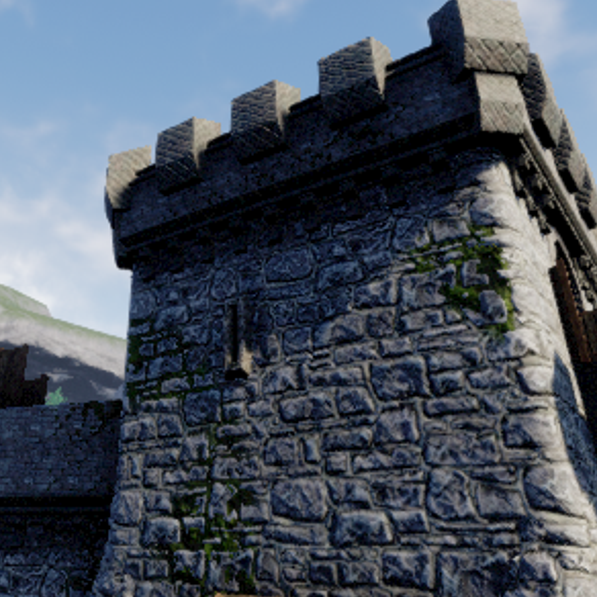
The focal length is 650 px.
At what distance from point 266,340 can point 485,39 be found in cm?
774

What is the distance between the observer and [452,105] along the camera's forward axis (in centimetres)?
1376

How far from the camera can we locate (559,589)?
11.0m

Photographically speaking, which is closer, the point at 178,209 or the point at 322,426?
the point at 322,426

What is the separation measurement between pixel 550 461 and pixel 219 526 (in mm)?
6496

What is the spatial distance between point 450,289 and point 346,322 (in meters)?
2.19

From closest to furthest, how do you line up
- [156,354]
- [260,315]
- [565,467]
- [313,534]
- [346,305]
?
[565,467], [313,534], [346,305], [260,315], [156,354]

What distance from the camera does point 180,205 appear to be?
16.9 meters

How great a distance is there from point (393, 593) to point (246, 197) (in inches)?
343

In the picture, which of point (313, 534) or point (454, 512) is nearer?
point (454, 512)

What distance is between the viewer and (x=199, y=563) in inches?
555

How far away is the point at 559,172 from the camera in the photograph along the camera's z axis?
17.4m

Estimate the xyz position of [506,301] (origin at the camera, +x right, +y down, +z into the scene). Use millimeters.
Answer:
(3593, -33, 12614)

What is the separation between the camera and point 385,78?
580 inches

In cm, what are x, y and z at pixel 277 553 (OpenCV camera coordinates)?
(-53, 480, 1334)

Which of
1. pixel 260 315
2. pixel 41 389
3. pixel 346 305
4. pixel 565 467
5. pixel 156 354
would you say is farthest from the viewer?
pixel 41 389

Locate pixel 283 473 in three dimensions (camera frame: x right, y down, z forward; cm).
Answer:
(-41, 343, 1377)

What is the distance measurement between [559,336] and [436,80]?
568 centimetres

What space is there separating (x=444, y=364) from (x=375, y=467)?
2.27 meters

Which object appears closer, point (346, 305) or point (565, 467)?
point (565, 467)

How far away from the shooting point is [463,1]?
13.8 m

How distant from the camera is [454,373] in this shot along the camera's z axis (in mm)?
12685

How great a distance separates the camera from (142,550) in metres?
14.9
